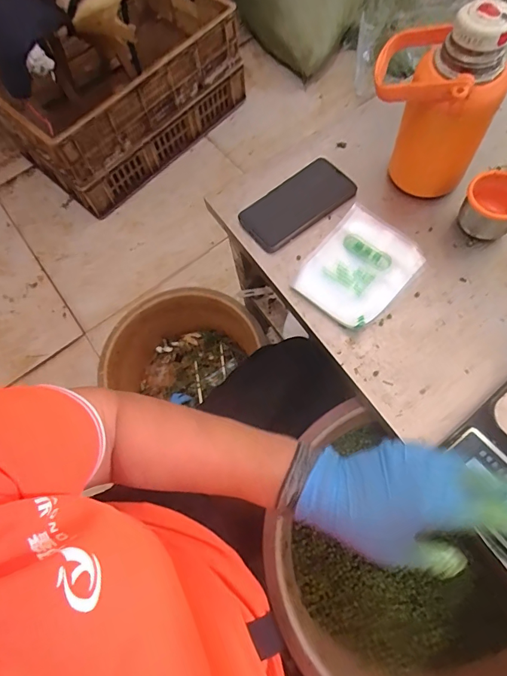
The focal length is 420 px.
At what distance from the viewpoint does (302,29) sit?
1333mm

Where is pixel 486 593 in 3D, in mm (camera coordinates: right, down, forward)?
(306, 335, 554)

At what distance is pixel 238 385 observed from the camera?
590mm

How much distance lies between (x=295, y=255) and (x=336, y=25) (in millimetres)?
1194

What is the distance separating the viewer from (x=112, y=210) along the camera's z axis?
1230 mm

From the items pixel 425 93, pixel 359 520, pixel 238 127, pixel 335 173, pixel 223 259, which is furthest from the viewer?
pixel 238 127

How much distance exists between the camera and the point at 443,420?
448 millimetres

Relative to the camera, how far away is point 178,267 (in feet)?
3.74

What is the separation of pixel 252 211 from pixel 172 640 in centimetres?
47.9

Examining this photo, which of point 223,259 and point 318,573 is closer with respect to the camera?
point 318,573

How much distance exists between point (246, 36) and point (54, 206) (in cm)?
93.1

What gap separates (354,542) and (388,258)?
1.128 ft

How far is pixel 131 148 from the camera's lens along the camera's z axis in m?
1.16

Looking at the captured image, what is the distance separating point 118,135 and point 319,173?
0.73 metres

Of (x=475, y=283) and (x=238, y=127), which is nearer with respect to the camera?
(x=475, y=283)

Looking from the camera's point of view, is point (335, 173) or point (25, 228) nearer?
point (335, 173)

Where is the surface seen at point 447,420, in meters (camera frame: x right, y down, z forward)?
(0.206, 0.087, 0.447)

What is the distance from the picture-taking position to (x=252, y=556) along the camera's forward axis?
53.7 centimetres

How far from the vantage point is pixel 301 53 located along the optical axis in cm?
134.4

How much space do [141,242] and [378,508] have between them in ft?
3.38

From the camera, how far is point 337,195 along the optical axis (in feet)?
1.90

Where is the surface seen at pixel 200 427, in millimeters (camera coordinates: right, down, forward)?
(-45, 76, 359)

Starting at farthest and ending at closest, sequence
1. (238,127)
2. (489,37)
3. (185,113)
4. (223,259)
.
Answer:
(238,127)
(185,113)
(223,259)
(489,37)
